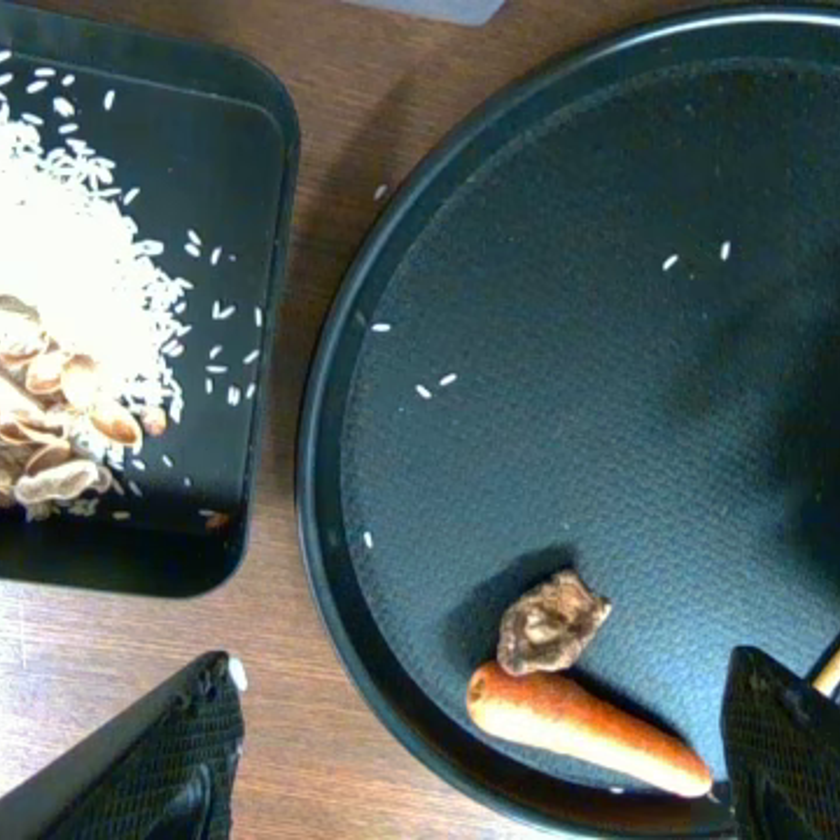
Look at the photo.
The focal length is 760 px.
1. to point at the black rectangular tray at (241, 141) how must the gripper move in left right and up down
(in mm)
89 left, 43 up
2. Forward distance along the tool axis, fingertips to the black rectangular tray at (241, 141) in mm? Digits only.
219
